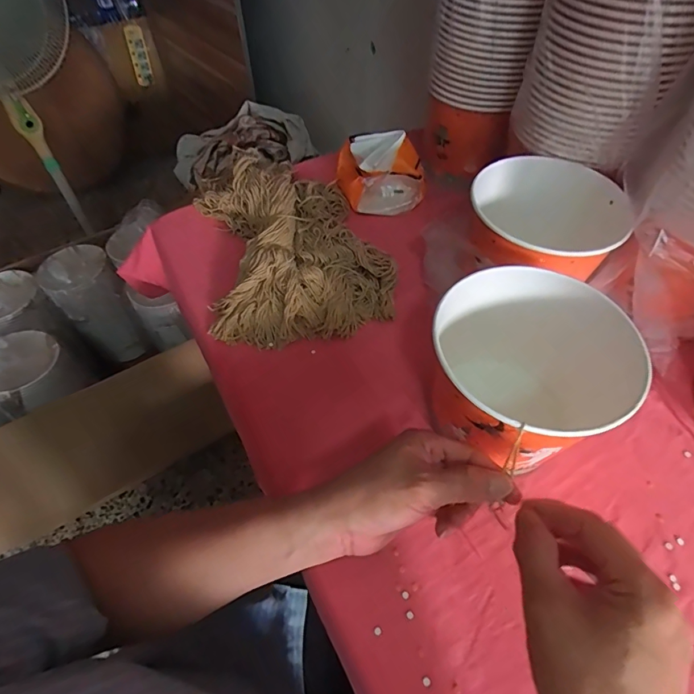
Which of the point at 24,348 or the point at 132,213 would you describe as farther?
the point at 132,213

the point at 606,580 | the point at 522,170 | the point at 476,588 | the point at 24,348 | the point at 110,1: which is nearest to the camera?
the point at 606,580

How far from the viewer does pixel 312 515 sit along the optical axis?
0.312 m

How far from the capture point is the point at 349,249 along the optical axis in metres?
0.538

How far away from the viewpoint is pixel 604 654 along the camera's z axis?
0.214 metres

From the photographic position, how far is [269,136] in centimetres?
113.3

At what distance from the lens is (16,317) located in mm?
955

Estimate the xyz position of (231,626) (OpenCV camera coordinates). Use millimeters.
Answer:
(-138, 331, 503)

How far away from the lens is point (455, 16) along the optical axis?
20.37 inches

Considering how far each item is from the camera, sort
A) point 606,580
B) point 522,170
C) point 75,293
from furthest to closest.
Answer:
point 75,293 > point 522,170 > point 606,580

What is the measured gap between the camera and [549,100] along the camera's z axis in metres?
0.465

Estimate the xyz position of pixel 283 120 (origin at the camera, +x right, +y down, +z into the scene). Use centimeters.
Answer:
(-17.4, -61.2, 112.4)

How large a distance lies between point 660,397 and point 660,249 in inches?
6.52

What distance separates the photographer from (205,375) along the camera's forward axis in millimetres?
856

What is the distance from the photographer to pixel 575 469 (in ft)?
1.371

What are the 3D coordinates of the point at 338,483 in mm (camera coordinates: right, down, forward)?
(-7, 103, 322)

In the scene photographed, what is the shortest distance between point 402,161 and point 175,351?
56.4 centimetres

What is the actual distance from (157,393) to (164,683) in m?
0.614

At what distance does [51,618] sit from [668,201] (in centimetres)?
57.7

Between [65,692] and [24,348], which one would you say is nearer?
[65,692]

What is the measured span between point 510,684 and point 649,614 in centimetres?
16.1

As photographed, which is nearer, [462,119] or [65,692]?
[65,692]

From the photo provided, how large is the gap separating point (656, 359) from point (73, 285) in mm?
1149
